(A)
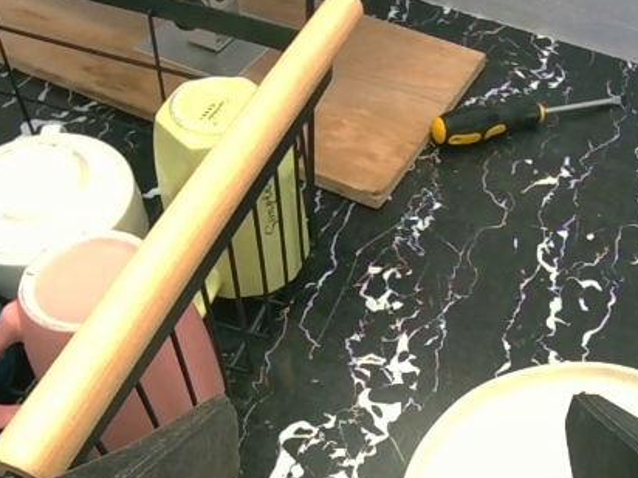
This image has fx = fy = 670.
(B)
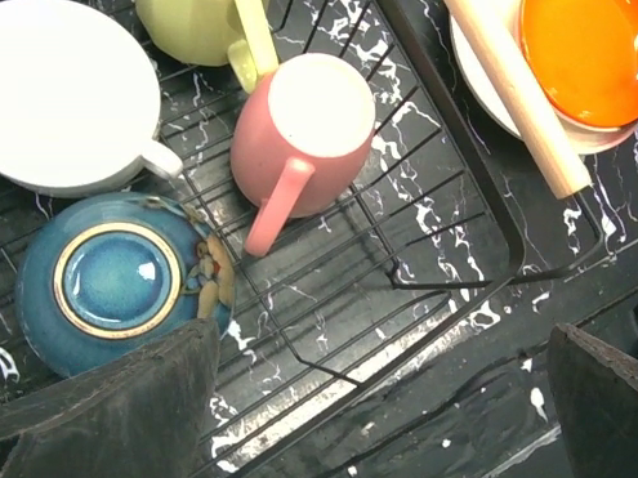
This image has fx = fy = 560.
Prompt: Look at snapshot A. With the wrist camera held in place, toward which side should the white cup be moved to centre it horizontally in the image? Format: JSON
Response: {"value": "right"}

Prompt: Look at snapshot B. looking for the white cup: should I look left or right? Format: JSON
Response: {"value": "left"}

